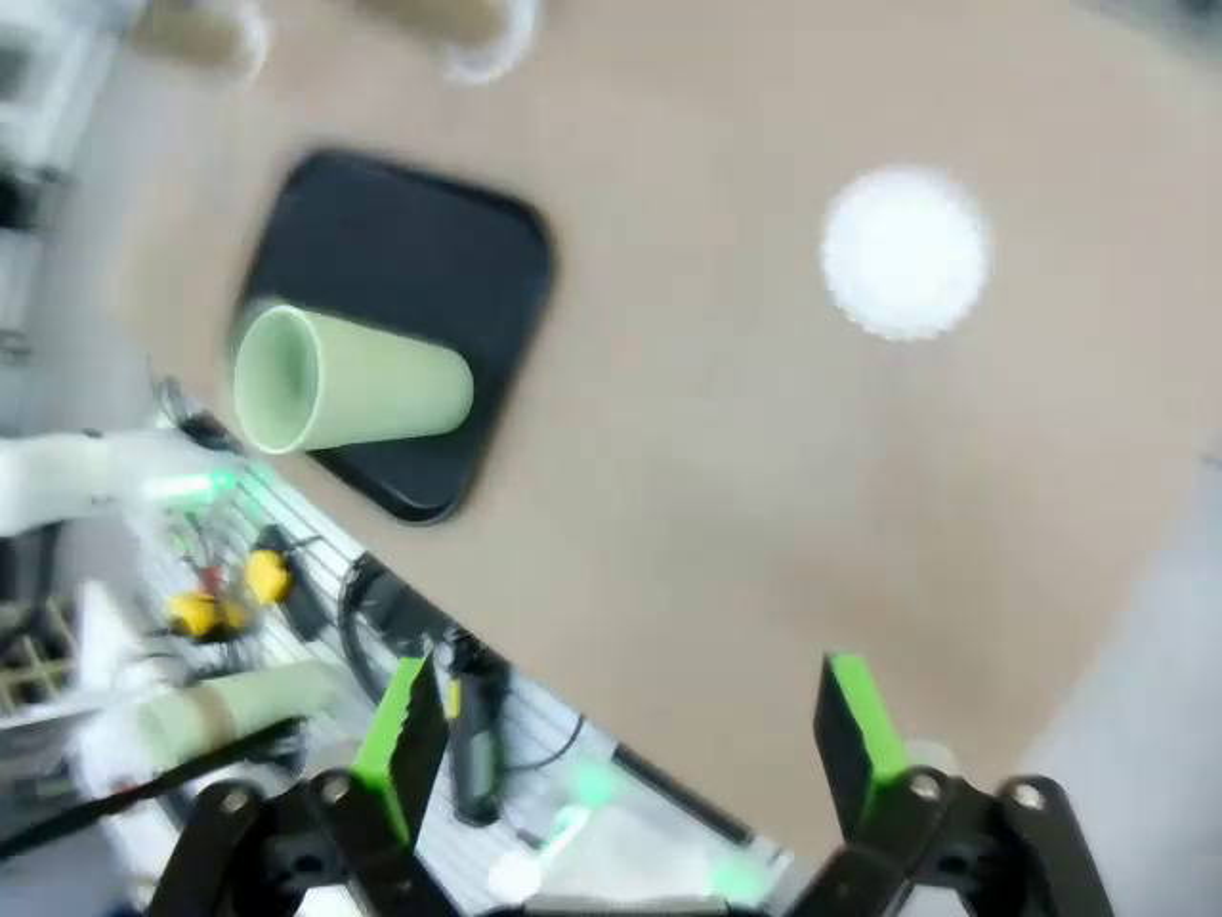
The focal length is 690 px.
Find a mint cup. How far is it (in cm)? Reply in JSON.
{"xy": [354, 379], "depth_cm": 37.6}
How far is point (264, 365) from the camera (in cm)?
39.4
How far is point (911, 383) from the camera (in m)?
0.375
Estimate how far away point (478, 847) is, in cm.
71.6
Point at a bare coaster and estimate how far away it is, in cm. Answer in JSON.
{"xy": [907, 253], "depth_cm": 36.9}
